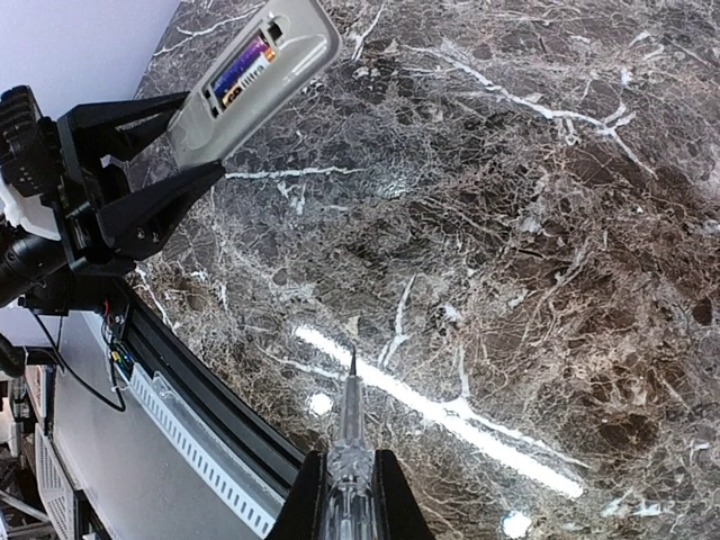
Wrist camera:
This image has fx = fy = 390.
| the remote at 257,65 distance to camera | 16.8 cm |
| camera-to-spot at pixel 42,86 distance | 45.3 cm |
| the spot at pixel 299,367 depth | 32.2 cm |
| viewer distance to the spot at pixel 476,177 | 26.0 cm |
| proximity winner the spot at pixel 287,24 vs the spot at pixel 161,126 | The spot at pixel 287,24 |
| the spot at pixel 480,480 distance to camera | 23.4 cm |
